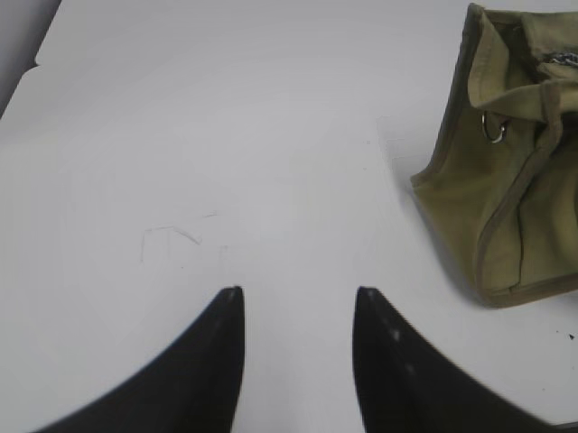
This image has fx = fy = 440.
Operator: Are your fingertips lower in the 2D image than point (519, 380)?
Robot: No
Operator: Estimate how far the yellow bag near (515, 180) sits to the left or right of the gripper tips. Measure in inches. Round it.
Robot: Right 6 inches
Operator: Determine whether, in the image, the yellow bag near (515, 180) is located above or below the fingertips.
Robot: Above
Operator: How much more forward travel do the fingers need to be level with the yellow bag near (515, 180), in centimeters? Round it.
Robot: Roughly 19 centimeters
